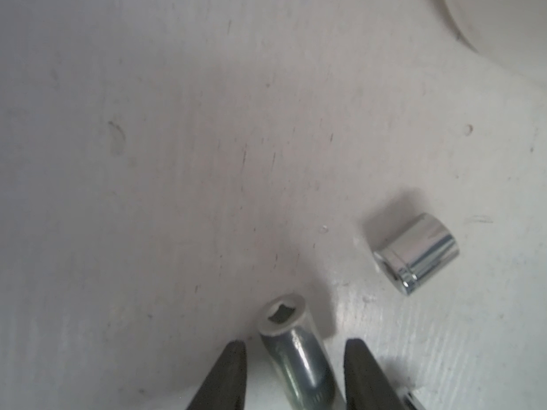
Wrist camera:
Relative to the gripper, the short socket at (415, 253) is on the right.
from the camera's view, the short socket at (415, 253) is, relative to the long chrome socket at (293, 349), on the right.
